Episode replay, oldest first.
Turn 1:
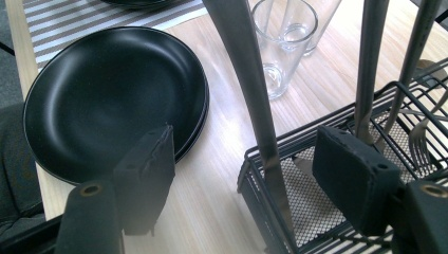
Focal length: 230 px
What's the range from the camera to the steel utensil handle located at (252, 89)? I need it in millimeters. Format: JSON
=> {"value_mm": 113}
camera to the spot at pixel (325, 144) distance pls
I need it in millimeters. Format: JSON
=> {"value_mm": 92}
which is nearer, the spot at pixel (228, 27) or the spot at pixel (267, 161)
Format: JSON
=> {"value": "spot at pixel (228, 27)"}
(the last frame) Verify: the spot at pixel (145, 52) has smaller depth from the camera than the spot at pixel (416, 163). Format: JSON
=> {"value": false}
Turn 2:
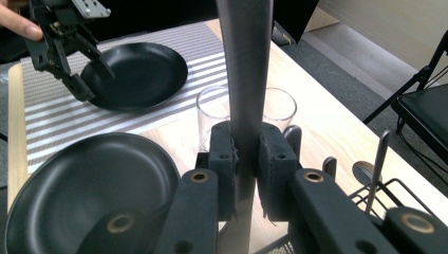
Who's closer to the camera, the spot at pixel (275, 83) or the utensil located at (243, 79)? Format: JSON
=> {"value": "utensil located at (243, 79)"}
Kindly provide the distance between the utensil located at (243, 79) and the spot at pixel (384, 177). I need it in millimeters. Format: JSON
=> {"value_mm": 426}
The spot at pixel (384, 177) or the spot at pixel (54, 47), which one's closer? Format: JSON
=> {"value": "spot at pixel (54, 47)"}
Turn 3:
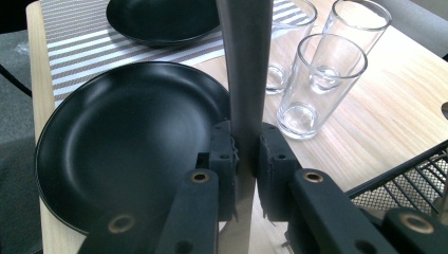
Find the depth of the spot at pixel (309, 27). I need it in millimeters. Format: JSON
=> {"value_mm": 240}
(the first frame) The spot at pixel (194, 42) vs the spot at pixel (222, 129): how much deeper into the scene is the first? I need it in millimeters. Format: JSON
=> {"value_mm": 56}
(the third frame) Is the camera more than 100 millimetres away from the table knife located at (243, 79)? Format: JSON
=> {"value": false}
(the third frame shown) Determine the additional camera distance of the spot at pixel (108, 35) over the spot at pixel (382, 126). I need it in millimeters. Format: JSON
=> {"value_mm": 90}
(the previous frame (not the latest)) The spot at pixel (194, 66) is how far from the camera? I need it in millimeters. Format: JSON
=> {"value_mm": 532}
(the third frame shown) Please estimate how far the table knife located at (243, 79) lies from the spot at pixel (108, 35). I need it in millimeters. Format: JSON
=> {"value_mm": 405}
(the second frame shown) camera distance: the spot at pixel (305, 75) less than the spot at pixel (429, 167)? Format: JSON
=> {"value": true}
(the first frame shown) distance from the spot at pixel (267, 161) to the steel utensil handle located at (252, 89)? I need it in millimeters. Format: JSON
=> {"value_mm": 51}
